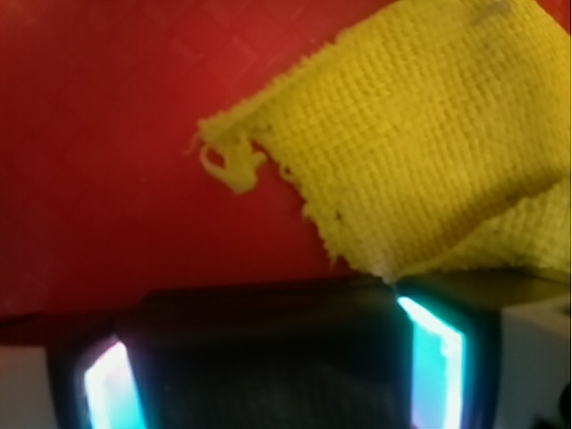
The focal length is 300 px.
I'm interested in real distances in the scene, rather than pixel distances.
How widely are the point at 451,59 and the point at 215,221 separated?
0.056 metres

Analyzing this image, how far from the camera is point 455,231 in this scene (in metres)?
0.059

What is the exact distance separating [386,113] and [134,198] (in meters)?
0.052

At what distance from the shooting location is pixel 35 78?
0.179ft

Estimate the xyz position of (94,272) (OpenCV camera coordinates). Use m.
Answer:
(-0.038, 0.011, 0.061)

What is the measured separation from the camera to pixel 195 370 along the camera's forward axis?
45 millimetres

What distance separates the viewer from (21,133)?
2.20 inches

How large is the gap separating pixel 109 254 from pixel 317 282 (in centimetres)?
4.4

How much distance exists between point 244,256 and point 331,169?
25 millimetres

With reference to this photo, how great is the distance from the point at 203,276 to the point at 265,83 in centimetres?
4.1

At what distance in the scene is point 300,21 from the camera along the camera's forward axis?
5.6 cm

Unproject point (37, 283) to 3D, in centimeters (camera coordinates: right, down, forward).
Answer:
(-5.1, 1.4, 6.0)

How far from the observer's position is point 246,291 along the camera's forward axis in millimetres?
58

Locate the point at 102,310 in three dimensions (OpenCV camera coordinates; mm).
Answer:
(-36, 20, 62)

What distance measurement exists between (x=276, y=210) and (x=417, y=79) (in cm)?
3.7

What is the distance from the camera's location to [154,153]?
0.191 feet

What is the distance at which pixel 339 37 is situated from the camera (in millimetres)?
54

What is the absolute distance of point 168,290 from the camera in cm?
6.2
